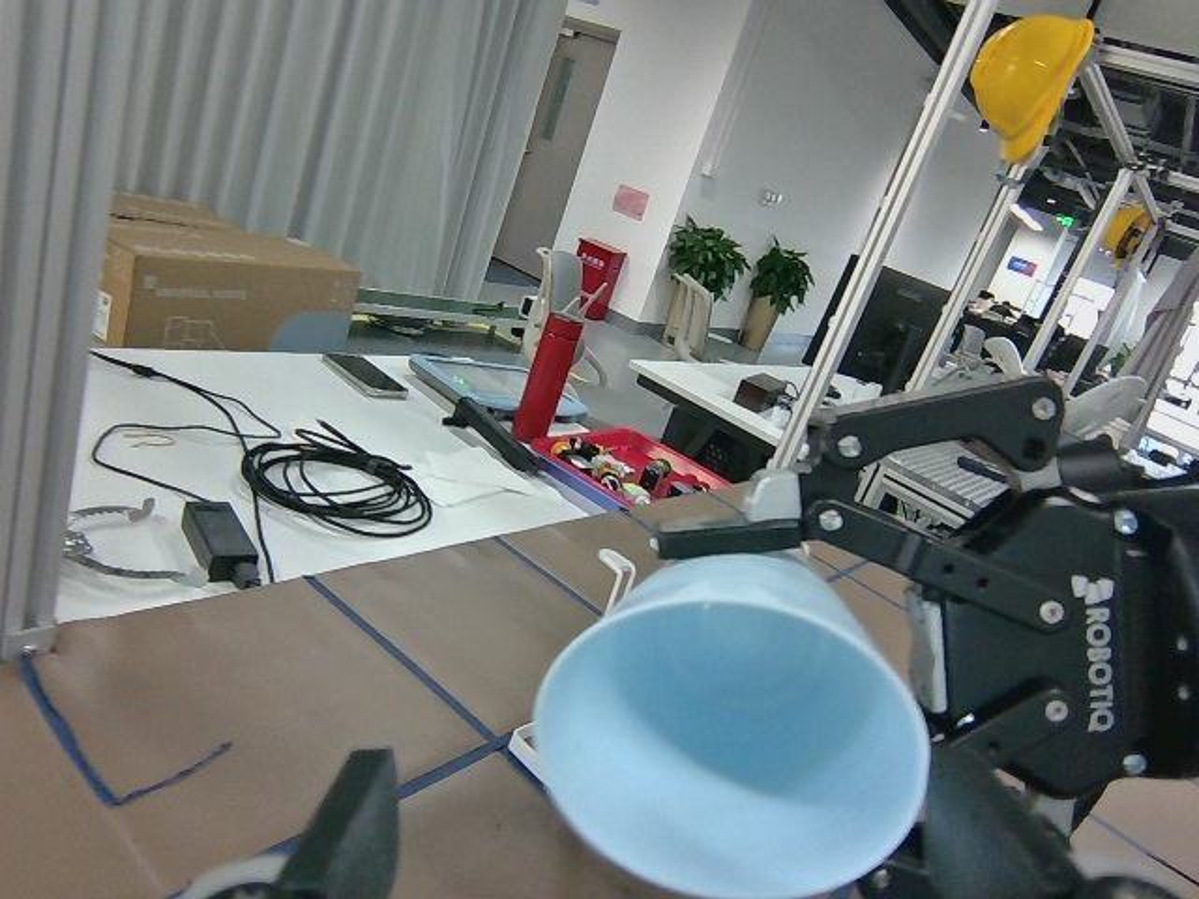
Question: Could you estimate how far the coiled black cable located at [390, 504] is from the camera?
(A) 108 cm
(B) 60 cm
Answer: A

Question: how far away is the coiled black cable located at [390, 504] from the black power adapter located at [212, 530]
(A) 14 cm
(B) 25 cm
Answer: B

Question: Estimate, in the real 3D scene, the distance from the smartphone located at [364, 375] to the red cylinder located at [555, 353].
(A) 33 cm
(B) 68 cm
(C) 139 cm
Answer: A

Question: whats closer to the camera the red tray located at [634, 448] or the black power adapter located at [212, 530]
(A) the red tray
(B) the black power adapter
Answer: B

